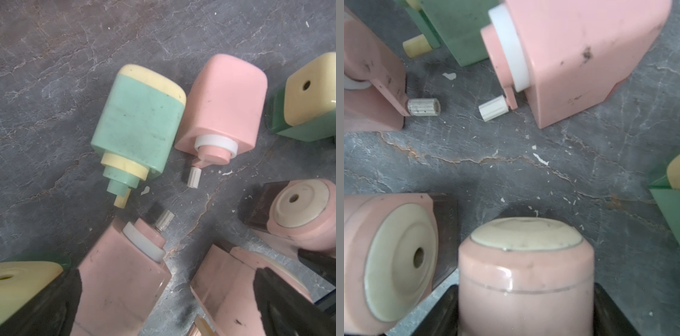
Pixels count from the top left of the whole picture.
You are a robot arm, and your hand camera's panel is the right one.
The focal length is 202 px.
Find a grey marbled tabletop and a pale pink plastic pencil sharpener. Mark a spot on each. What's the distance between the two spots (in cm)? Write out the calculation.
Grey marbled tabletop: at (553, 168), depth ≈ 15.4 cm
Pale pink plastic pencil sharpener: at (525, 268), depth ≈ 6.5 cm
Gap across the image ≈ 4.1 cm
Depth gap = 15.4 - 6.5 = 8.9 cm
Total distance = sqrt(gap across the image^2 + depth gap^2) = sqrt(4.1^2 + 8.9^2) = 9.8 cm
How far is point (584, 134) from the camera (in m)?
0.153
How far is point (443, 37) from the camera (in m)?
0.127
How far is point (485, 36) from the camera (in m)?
0.090
